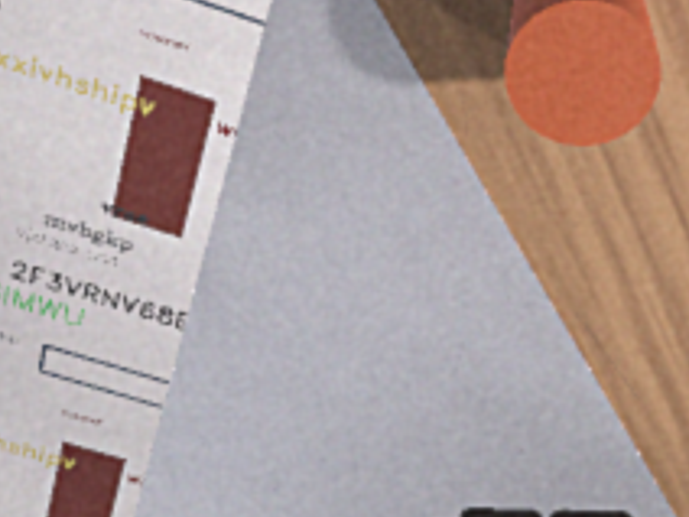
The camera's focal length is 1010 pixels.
Input: Which is farther out, the cylinder located at (x=580, y=50) or the spot at (x=206, y=86)?
Options: the cylinder located at (x=580, y=50) | the spot at (x=206, y=86)
Output: the spot at (x=206, y=86)
Input: distance from camera to the spot at (x=355, y=154)?
Options: 23.9 centimeters | 12.5 centimeters
Output: 23.9 centimeters
Input: camera to the spot at (x=632, y=112) distance pls
Options: 33.9 centimeters | 18.3 centimeters
Output: 18.3 centimeters
Input: I need to know: is the spot at (x=570, y=34) nearer the camera than the spot at (x=69, y=391) is?
Options: No | Yes
Output: Yes
Input: How far is the spot at (x=680, y=323) from where the picture was taken?
Options: 24.8 centimeters | 8.9 centimeters | 14.9 centimeters
Output: 24.8 centimeters
Input: the depth at the spot at (x=547, y=307)?
Options: 5.3 centimeters | 11.5 centimeters | 25.2 centimeters | 2.4 centimeters
Output: 25.2 centimeters
